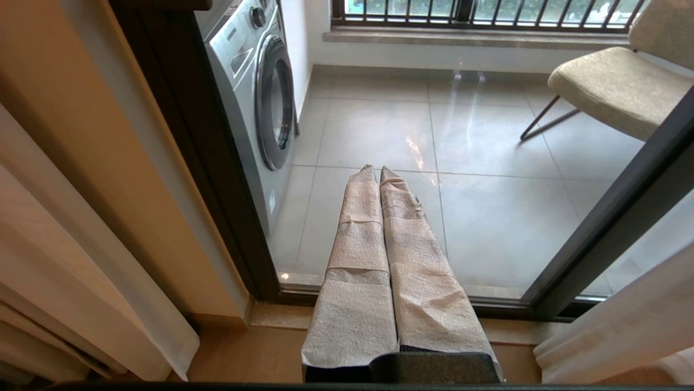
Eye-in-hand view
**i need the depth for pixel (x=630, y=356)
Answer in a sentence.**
The distance between the lens and pixel (x=630, y=356) is 0.861 meters.

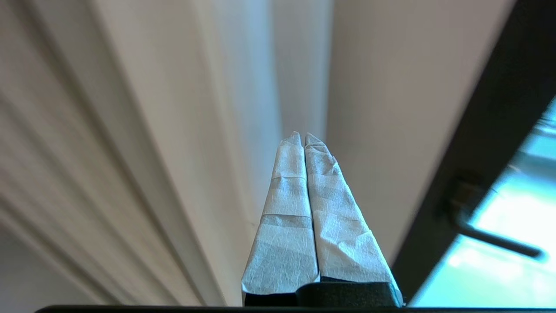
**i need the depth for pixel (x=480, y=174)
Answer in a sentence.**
The distance between the lens and pixel (x=480, y=174) is 0.429 meters.

